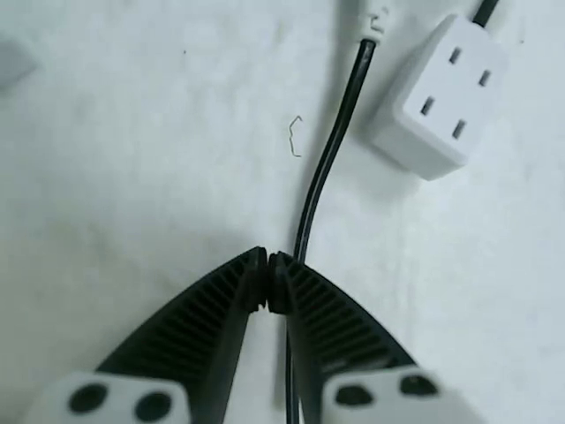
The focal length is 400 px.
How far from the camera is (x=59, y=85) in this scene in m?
0.125

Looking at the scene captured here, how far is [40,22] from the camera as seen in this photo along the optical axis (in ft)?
0.407

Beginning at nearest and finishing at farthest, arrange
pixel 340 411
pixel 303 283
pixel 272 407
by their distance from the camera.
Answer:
pixel 340 411 → pixel 303 283 → pixel 272 407

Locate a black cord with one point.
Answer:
(331, 142)

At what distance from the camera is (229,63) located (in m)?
0.134

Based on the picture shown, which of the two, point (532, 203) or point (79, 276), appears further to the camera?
point (532, 203)

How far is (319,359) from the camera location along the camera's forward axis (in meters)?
0.084

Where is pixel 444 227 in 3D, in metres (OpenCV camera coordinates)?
(0.056, 0.005, 0.145)

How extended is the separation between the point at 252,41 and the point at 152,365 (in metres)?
0.105

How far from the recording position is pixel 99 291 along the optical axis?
12.6cm

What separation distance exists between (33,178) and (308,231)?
88mm

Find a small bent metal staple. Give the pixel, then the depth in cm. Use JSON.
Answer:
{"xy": [290, 137], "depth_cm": 13.6}

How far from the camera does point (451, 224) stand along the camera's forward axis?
0.146 metres

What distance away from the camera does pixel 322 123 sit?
0.455 feet

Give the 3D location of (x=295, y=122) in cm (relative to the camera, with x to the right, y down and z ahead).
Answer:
(0.1, -3.1, 13.7)

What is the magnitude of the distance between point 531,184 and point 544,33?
60 millimetres

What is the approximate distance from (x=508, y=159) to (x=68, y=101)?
0.155 m

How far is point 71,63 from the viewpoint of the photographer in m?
0.126

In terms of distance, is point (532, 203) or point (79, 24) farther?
point (532, 203)
